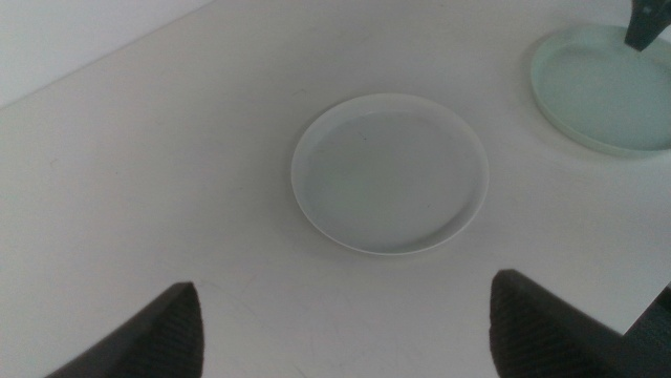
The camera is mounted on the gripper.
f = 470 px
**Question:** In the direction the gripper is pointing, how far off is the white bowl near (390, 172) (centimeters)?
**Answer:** Approximately 34.4cm.

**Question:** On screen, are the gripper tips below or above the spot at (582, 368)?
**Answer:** In the camera image, the gripper tips are above the spot at (582, 368).

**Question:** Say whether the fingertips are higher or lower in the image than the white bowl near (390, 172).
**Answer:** The fingertips are lower in the image.

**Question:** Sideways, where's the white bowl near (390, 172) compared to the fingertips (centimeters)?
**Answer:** Looks like 5.1cm to the right.

